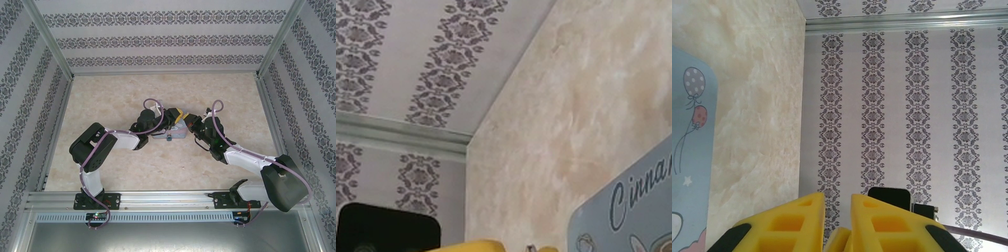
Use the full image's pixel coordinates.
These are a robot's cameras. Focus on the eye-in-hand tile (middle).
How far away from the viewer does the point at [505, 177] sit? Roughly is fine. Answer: The point at [505, 177] is at a depth of 25 inches.
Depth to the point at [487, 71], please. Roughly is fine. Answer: From the viewpoint of this photo, the point at [487, 71] is 30 inches away.
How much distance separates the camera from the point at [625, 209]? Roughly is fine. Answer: The camera sees the point at [625, 209] at a depth of 9 inches.
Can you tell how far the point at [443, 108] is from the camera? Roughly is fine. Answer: Relative to the camera, the point at [443, 108] sits at a depth of 33 inches.
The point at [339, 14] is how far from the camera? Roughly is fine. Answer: The camera is separated from the point at [339, 14] by 26 inches.
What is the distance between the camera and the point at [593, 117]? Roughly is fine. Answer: The depth of the point at [593, 117] is 17 inches.
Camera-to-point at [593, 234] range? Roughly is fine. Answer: The point at [593, 234] lies at roughly 10 inches from the camera.
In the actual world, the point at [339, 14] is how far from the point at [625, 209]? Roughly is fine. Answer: The direct distance between the point at [339, 14] and the point at [625, 209] works out to 21 inches.
